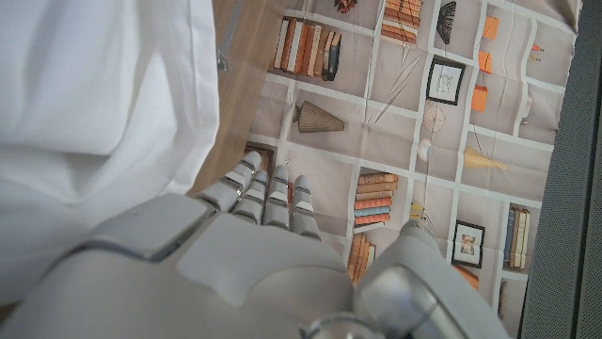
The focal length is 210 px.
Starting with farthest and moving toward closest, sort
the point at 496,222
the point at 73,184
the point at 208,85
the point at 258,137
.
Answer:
the point at 496,222 > the point at 258,137 > the point at 208,85 > the point at 73,184

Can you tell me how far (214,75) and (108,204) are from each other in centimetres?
8.0

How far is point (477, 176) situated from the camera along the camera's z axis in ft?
1.919

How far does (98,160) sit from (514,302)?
92.0 cm

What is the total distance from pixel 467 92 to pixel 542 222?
0.415 m

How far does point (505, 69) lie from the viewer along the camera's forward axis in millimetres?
597

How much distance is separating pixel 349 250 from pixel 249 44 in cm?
46.6

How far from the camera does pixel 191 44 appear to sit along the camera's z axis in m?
0.113

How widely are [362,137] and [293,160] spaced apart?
192 millimetres

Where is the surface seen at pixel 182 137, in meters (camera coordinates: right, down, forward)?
(-0.074, -0.022, 0.127)

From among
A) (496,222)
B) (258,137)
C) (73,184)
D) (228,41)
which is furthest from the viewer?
(496,222)

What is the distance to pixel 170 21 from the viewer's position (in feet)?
0.349

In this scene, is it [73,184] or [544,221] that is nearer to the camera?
[73,184]

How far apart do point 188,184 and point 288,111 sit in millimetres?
433

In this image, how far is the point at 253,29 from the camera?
1.118 feet

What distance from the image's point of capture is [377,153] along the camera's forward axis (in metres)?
0.552

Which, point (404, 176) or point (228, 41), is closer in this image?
point (228, 41)

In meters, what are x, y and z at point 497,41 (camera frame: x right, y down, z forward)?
(0.549, -0.356, 0.595)

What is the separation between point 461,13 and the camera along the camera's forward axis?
23.05 inches

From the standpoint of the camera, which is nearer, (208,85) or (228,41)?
(208,85)

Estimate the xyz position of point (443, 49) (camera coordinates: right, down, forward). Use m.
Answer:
(0.384, -0.326, 0.577)

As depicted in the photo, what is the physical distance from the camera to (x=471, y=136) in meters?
0.584

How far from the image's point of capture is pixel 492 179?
0.590 metres
